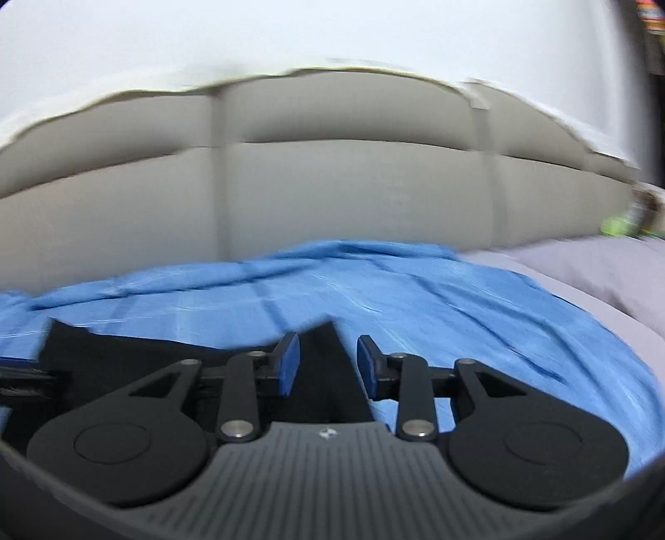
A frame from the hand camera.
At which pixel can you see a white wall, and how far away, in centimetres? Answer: (291, 36), 51.3 centimetres
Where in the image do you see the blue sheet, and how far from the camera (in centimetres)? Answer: (457, 315), 31.9 centimetres
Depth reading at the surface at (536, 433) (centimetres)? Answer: 4.8
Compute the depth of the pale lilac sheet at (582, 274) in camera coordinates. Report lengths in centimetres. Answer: 49.2
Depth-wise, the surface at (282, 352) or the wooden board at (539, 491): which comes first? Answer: Can't see any wooden board
